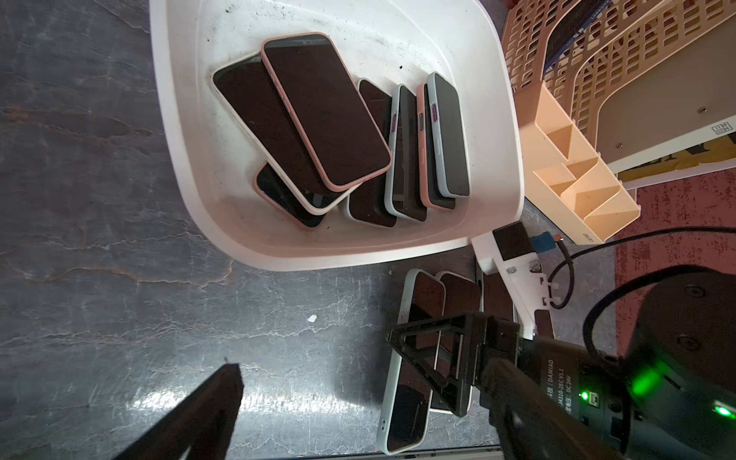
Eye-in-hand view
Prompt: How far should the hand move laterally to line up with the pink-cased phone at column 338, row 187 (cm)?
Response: 2.3 to the left

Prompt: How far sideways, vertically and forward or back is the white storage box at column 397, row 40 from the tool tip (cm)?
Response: 4.3 to the right / 14.1 up / 34.9 forward

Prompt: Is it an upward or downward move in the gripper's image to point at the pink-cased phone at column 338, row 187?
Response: up

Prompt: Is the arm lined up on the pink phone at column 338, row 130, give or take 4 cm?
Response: No.

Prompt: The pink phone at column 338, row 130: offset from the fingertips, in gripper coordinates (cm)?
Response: 2.5 to the left / 5.6 up / 19.1 forward

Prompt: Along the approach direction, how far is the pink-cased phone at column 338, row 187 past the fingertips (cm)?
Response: 15.5

